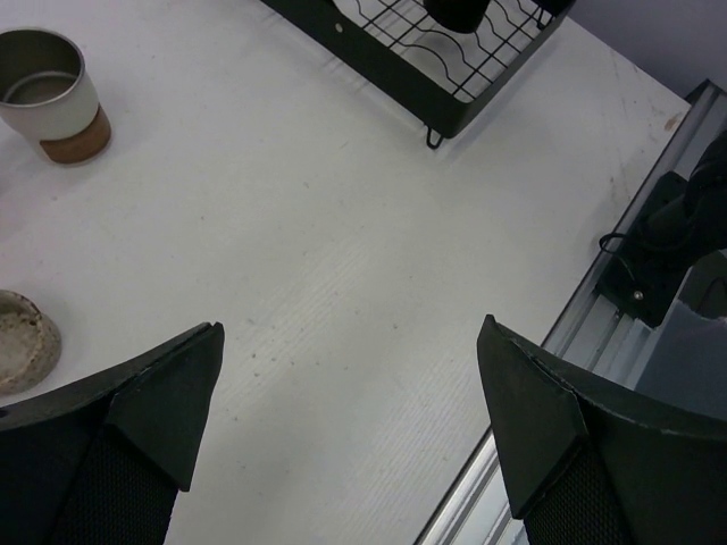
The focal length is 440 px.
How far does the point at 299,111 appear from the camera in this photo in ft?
1.500

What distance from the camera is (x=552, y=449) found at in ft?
0.303

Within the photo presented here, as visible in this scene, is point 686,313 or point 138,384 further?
point 686,313

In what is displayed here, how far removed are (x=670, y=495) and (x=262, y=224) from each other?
0.378 metres

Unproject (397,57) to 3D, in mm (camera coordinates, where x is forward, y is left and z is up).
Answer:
(413, -25, 205)

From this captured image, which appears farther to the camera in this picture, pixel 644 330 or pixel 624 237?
pixel 624 237

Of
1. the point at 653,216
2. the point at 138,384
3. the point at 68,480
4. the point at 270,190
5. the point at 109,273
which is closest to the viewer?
the point at 68,480

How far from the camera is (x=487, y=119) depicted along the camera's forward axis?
19.91 inches

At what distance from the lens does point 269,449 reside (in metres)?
0.336

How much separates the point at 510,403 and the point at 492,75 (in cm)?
50.1

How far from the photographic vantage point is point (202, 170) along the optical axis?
411 millimetres

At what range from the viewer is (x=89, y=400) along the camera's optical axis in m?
0.081

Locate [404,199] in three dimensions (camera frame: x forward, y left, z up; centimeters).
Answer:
(44.3, -3.4, 7.7)

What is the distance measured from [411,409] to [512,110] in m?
0.365

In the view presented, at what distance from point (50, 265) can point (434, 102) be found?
0.364 m

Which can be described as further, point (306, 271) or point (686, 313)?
point (686, 313)

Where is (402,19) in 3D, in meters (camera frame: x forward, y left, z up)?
(0.534, -0.039, 0.311)

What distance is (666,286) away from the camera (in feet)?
1.468

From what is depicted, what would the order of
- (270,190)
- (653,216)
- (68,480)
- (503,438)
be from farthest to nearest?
(653,216) → (270,190) → (503,438) → (68,480)

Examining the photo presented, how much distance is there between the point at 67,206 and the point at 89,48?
0.180 m

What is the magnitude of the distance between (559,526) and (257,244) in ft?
1.124

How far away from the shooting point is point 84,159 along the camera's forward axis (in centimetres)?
38.4

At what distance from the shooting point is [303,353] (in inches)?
14.48
